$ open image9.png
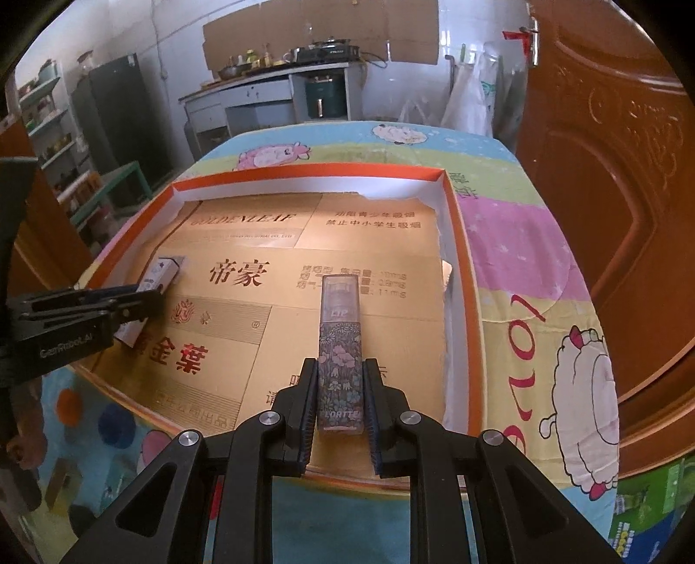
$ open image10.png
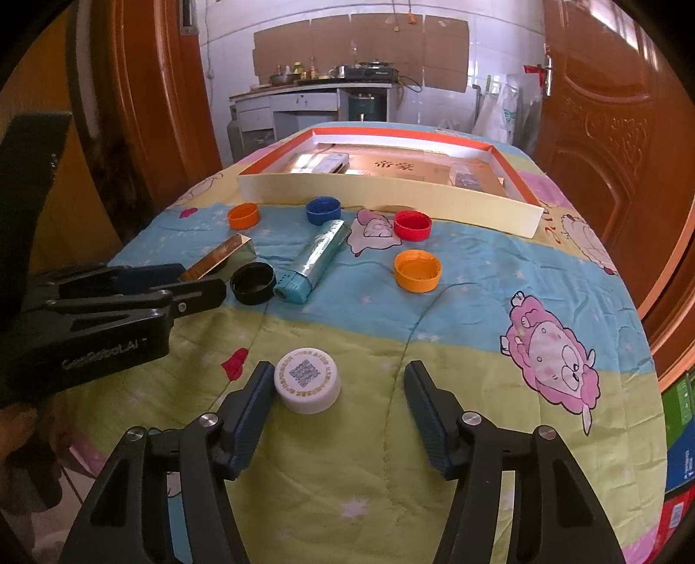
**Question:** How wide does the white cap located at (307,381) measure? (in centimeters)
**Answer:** Something like 2.9 centimetres.

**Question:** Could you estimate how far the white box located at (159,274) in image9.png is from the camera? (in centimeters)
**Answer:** Around 17.3 centimetres.

